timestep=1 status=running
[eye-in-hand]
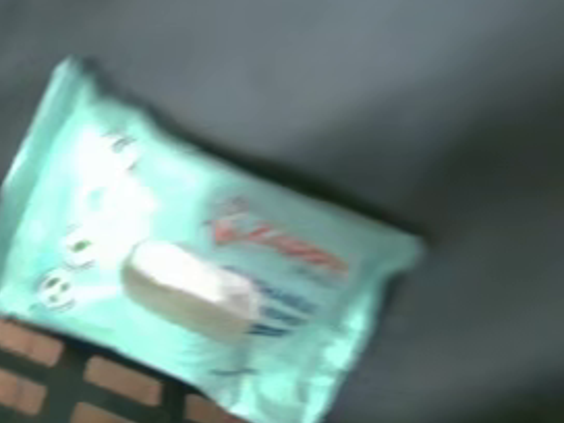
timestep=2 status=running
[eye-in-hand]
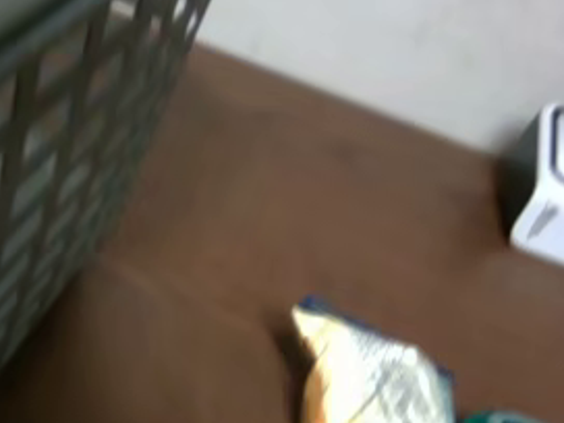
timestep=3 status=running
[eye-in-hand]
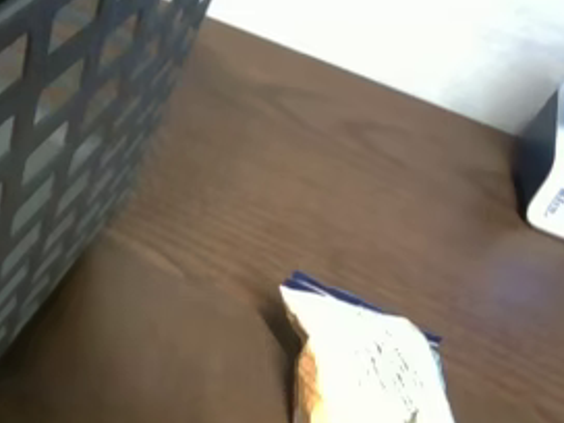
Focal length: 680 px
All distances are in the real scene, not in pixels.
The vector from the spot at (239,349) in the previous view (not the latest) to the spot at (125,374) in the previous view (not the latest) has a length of 7.6 cm.
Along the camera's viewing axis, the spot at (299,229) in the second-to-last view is 51.6 cm out.
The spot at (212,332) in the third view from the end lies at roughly 20.8 cm from the camera.
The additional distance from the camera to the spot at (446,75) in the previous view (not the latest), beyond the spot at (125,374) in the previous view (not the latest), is 31.7 cm.
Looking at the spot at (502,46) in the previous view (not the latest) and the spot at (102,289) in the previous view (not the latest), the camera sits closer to the spot at (102,289) in the previous view (not the latest).
